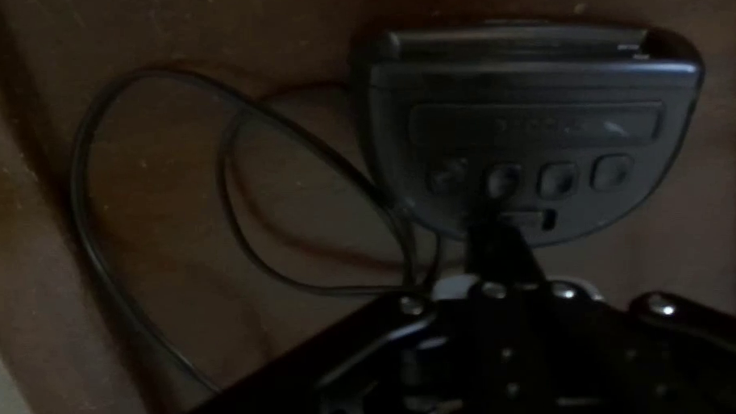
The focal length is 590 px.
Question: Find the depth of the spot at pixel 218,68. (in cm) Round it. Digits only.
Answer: 20

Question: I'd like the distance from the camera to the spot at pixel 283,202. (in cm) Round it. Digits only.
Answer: 22

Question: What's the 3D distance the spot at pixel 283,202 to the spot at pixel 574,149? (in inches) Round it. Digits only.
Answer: 4

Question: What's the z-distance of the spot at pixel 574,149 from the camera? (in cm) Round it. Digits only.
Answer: 16

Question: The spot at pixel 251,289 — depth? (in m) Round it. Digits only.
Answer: 0.24

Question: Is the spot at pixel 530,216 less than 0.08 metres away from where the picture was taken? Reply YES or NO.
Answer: NO

